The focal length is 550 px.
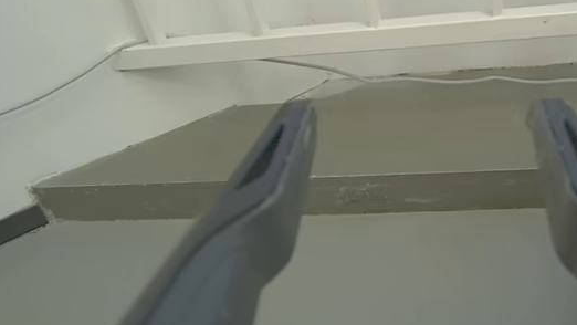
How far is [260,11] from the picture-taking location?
90.0 cm

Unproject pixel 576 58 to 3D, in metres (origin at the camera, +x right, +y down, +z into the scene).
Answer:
(0.567, -0.199, 0.970)

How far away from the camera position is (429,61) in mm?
1069

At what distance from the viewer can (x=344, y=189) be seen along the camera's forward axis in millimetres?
865

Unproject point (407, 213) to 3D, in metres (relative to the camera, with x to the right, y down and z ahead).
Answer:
(0.187, 0.081, 0.850)

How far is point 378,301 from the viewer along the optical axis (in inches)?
28.84

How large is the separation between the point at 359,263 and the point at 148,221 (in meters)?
0.409

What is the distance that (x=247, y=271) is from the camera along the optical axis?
0.274ft

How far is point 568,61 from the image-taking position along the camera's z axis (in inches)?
38.51

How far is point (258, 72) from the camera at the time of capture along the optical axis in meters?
1.141

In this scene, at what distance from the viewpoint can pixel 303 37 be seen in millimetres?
882

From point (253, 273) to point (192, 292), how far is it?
0.012m

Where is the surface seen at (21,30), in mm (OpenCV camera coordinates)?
(-419, -215, 935)

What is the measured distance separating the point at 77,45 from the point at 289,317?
0.579 metres

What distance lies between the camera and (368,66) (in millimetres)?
1106
